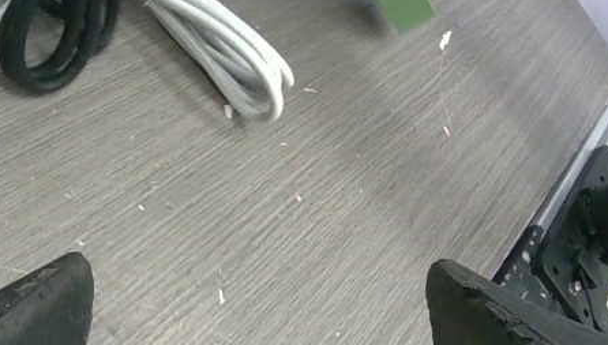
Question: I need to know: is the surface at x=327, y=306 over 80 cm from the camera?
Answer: Nope.

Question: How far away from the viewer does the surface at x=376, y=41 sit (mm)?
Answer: About 434 mm.

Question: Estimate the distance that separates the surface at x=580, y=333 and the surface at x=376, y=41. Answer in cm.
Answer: About 36.0 cm.

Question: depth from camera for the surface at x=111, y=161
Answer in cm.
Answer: About 27.6 cm.

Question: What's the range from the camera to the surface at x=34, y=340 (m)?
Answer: About 0.107 m.

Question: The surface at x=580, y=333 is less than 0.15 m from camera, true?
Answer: Yep.

